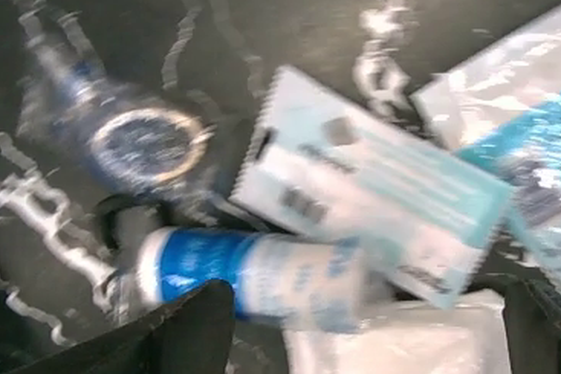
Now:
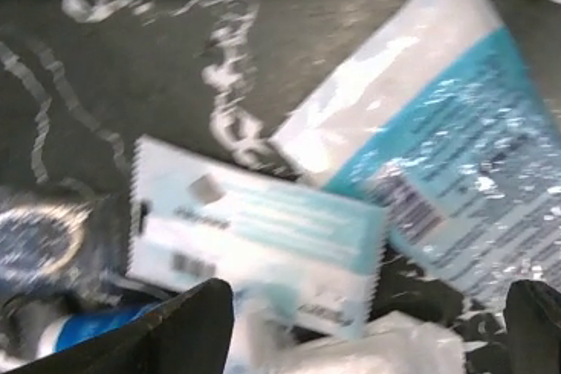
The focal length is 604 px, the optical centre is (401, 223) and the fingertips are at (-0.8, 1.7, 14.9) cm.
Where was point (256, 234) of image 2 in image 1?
[378, 185]
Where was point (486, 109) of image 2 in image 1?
out of view
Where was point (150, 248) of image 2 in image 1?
[263, 177]
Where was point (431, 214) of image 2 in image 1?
[557, 203]
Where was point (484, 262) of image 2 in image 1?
out of view
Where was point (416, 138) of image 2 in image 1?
out of view
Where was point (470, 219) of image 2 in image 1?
out of view
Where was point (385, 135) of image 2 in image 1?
[533, 116]
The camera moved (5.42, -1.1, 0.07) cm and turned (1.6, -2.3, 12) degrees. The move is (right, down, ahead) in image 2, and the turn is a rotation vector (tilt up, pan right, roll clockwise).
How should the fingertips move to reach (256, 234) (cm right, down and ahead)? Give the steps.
In image 1: (378, 185)
Lens distortion: small
Corrected for the turn = (378, 185) rotated by (-1.6, 2.3, -12) degrees = (396, 205)
Parallax in x = 396 - 256 = 140 px
Pixels from centre = 396 - 401 = -5 px
Depth = (focal length × move right - pixels from centre × move ahead) / parallax = (604 × 5.42 - (-5) × 0.07) / 140 = (3273.68 - (-0.35)) / 140 = 3274.03 / 140 = 23.4 cm
Right of the camera = (x - centre x) × depth / focal length = (256 - 401) × 23.4 / 604 = -5.6 cm
Down from the camera = (y - centre y) × depth / focal length = (234 - 223) × 23.4 / 604 = 0.4 cm
From the fingertips = (right, down, depth) - fingertips = (-5.6, 0.4, 23.4) - (-0.8, 1.7, 14.9) = (-4.8, -1.3, 8.5) cm
Between the fingers? no
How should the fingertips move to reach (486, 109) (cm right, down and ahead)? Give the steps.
In image 1: out of view, so can't triangulate
Estimated depth ≈ 21.0 cm
Right of the camera = (x - centre x) × depth / focal length = (486 - 401) × 21.0 / 604 = 3.0 cm
Down from the camera = (y - centre y) × depth / focal length = (109 - 223) × 21.0 / 604 = -4.0 cm
From the fingertips = (right, down, depth) - fingertips = (3.0, -4.0, 21.0) - (-0.8, 1.7, 14.9) = (3.8, -5.7, 6.1) cm
Between the fingers? no
